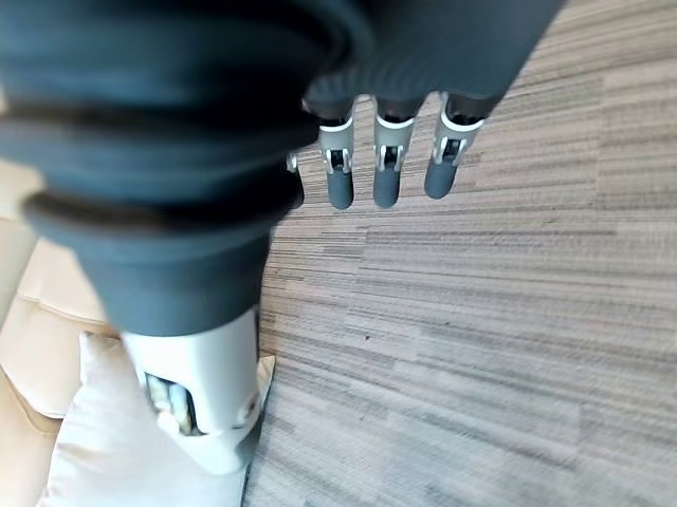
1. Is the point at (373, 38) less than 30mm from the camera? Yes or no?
No
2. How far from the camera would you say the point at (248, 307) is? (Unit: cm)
6.5cm
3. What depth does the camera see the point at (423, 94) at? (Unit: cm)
7.7cm
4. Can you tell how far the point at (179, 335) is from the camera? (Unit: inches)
2.4in
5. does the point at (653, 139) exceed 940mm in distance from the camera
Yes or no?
No
